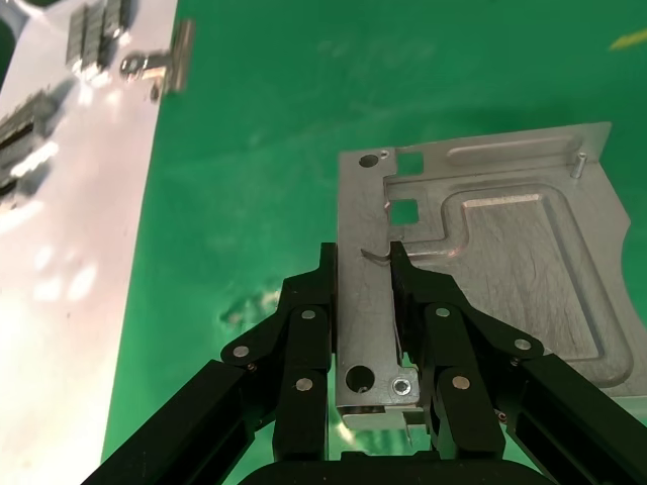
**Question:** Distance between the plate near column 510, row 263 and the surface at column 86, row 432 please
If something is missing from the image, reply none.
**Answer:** Straight line: 406 millimeters.

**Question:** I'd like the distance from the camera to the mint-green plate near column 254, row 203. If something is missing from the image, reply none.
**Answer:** none

